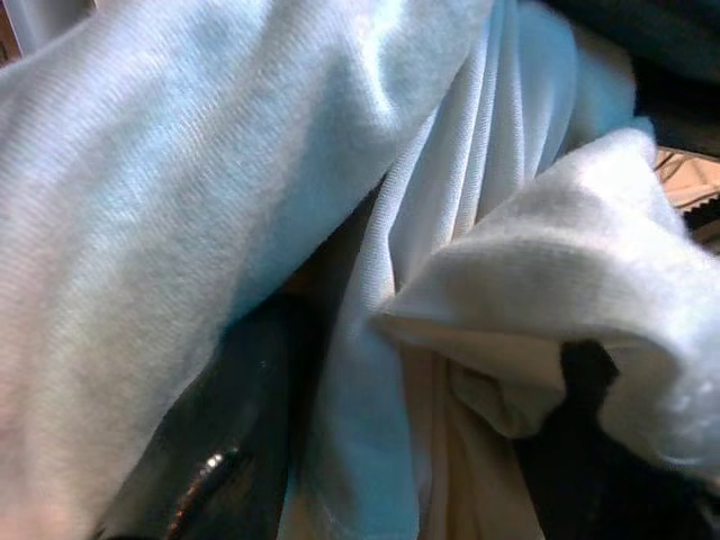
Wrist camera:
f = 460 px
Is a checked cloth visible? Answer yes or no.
No.
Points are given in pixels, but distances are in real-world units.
I'd like to know the distance between the spot at pixel (486, 287) and the spot at pixel (357, 293). A rough figure will do. Tell me briefly.
2 cm or so.
